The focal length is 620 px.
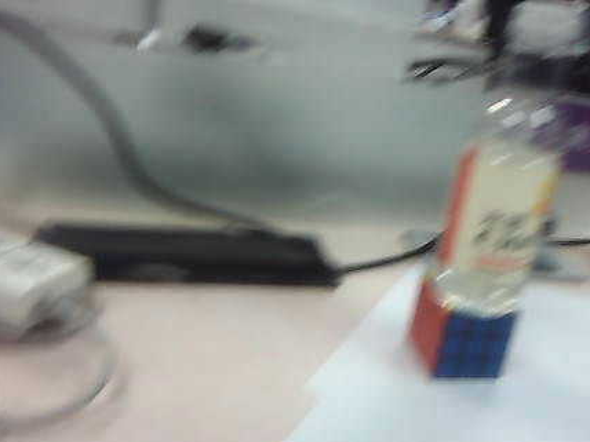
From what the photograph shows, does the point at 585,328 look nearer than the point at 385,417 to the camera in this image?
No

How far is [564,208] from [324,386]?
1.513 ft

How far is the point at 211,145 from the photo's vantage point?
641 mm

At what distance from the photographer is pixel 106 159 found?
2.053ft

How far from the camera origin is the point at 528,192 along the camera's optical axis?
1.295ft

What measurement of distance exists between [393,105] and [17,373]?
433mm

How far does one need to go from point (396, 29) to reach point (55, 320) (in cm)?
51.6

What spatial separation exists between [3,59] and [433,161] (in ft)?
1.419

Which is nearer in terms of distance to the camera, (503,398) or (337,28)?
(503,398)

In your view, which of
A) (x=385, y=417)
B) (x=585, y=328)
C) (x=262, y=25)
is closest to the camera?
(x=385, y=417)

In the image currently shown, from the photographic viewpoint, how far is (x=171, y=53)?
59.3 cm

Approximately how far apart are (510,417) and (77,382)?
28.4cm

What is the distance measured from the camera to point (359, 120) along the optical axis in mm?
656

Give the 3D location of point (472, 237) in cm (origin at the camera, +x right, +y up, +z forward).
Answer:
(12.0, -1.1, 41.6)

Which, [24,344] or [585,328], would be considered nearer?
[24,344]

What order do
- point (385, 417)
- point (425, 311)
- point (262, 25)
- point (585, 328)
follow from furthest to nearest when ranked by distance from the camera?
1. point (262, 25)
2. point (585, 328)
3. point (425, 311)
4. point (385, 417)

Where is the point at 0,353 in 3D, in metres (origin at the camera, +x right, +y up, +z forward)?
(-0.187, -0.084, 0.415)

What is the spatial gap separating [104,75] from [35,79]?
5.8 cm

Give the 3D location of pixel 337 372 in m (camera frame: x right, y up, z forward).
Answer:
(0.030, -0.108, 0.442)

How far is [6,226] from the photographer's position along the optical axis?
1.903 ft

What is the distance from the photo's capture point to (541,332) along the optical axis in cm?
53.3

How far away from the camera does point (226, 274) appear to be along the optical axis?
0.542 m

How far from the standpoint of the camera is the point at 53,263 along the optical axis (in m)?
0.442
